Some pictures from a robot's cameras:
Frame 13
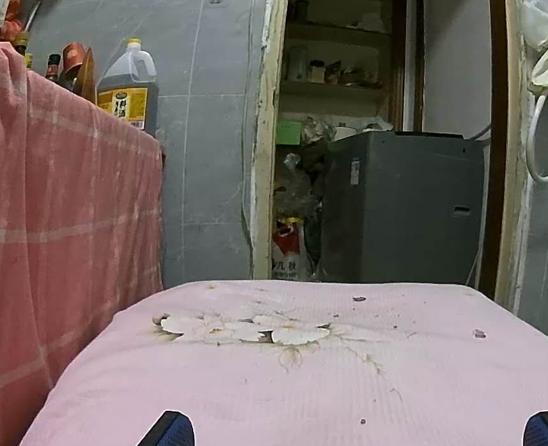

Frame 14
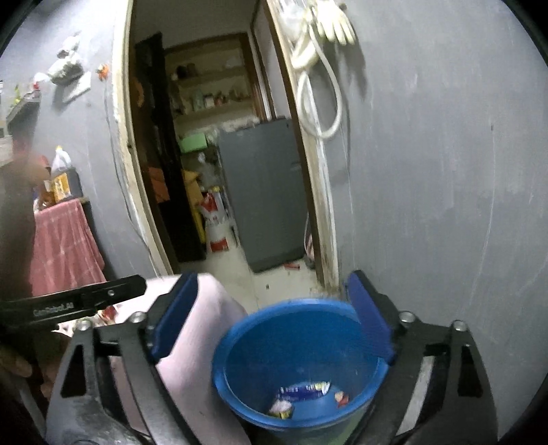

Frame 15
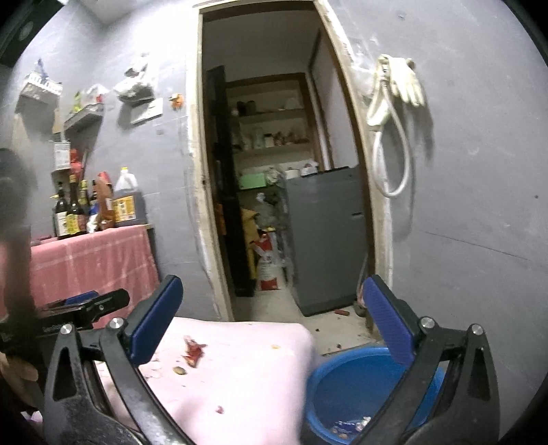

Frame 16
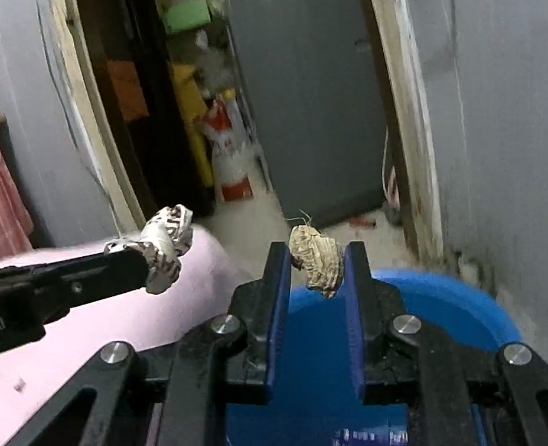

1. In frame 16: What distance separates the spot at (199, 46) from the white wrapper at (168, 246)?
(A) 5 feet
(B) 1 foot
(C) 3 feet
A
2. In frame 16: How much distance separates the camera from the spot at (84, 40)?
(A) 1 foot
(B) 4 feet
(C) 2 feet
C
